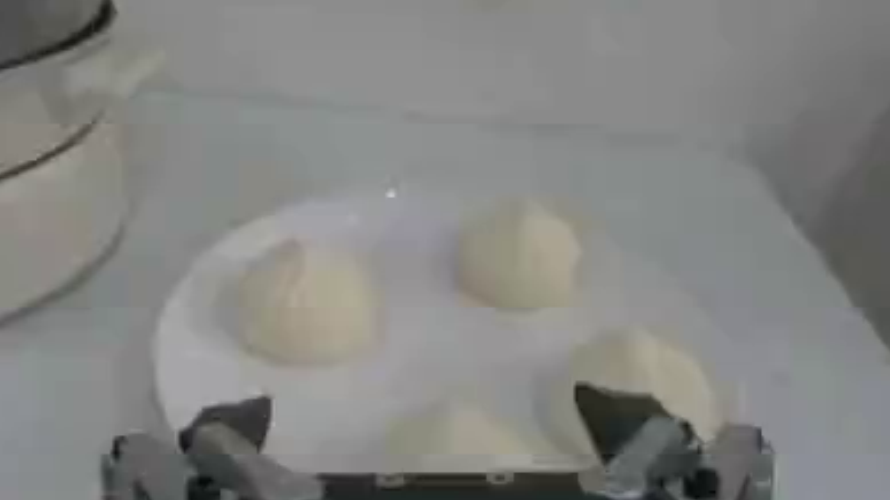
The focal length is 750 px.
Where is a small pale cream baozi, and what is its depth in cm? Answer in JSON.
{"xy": [306, 290], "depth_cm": 43.7}
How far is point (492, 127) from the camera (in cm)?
72.7
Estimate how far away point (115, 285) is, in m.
0.469
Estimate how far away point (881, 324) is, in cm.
79.9
